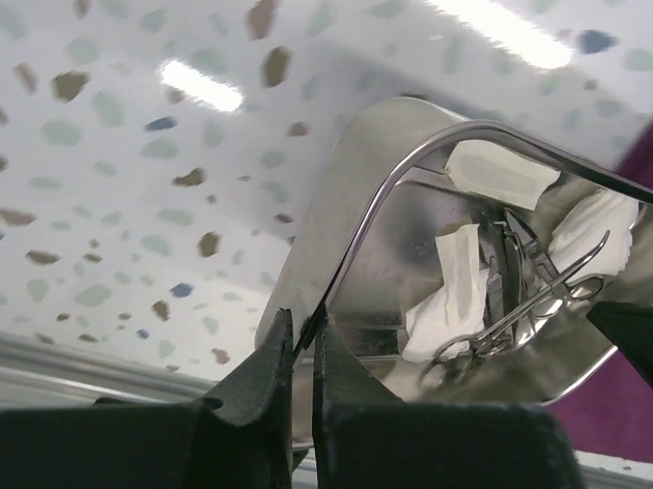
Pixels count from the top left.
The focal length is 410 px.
the surface at <549, 343> distance from the surface at <242, 68>: 0.261 m.
Euclidean distance the surface at <229, 227> to the surface at <125, 163>: 0.069 m.
depth to the surface at <174, 234>: 0.259 m.
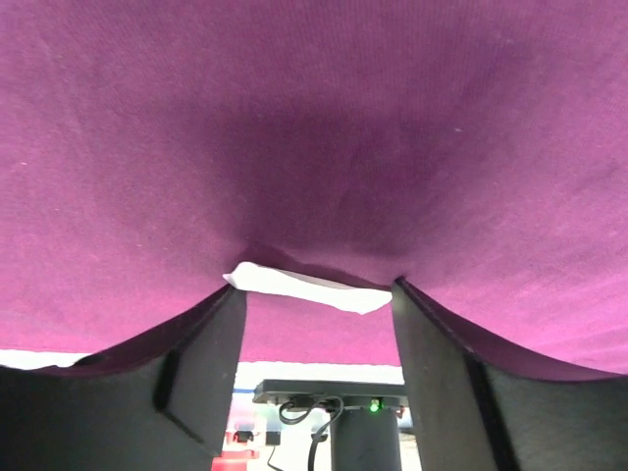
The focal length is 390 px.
the surface at <16, 296> distance from the surface at <36, 397>: 0.137 m.
Euclidean distance the surface at <457, 218> to the surface at <80, 166>: 0.095 m.
depth to the surface at <36, 397>: 0.043 m.
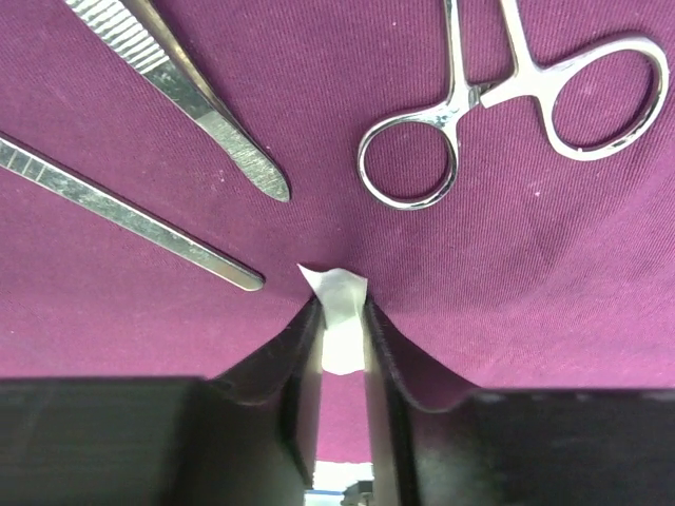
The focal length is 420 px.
the surface at <514, 203> distance from the surface at <122, 347>: 0.155 m.
Euclidean distance the surface at <625, 385> to the surface at <370, 138>: 0.195 m.
depth to the surface at <611, 358>: 0.181 m.
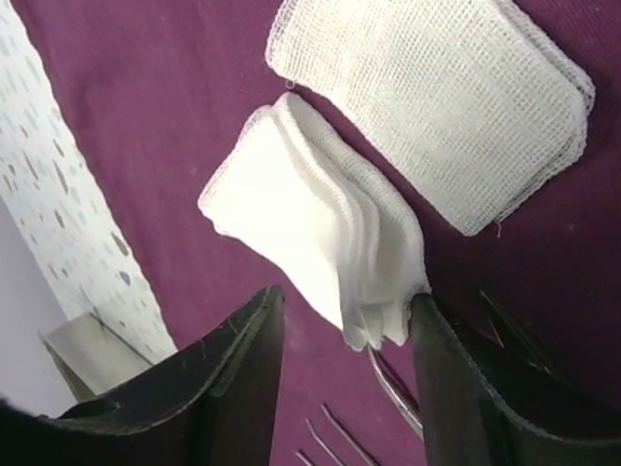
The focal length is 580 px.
the surface at <612, 213> distance from the surface at <222, 289>: 0.186 m.
Euclidean distance the surface at <538, 184> to the surface at <182, 99>: 0.132 m.
depth to the surface at <558, 62>: 0.091 m.
